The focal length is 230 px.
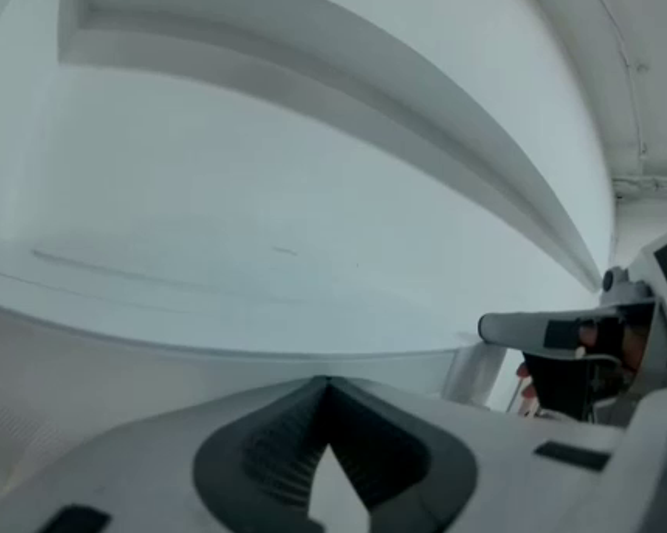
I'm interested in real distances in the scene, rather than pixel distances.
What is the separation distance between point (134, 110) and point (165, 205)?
194 millimetres

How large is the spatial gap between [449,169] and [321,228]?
0.445m

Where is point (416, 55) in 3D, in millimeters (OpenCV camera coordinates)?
(162, -411, 346)

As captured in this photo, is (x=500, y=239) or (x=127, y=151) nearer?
(x=127, y=151)

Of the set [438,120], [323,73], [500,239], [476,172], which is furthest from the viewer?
[500,239]

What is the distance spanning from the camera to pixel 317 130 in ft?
1.476

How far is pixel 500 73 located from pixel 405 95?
317 mm

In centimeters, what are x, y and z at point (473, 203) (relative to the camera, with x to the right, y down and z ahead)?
(46.4, -20.7, 69.2)

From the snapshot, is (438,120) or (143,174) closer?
(143,174)

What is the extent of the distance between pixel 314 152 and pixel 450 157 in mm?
435

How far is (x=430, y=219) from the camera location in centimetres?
61.4

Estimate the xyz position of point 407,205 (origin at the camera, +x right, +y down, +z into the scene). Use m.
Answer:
(0.189, -0.157, 0.574)

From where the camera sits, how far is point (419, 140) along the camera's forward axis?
0.565m

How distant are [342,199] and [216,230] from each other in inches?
10.44

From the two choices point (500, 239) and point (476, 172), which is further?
point (500, 239)

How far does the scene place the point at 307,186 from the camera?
1.512 feet

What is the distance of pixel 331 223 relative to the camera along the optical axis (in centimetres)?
49.4

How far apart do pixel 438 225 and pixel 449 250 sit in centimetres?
9.1

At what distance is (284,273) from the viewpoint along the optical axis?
46.6 centimetres

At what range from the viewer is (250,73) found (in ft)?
1.216

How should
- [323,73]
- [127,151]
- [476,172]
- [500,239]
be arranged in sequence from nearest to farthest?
[127,151] < [323,73] < [476,172] < [500,239]

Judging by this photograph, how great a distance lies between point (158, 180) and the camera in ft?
1.122

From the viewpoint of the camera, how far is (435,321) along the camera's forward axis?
682 millimetres
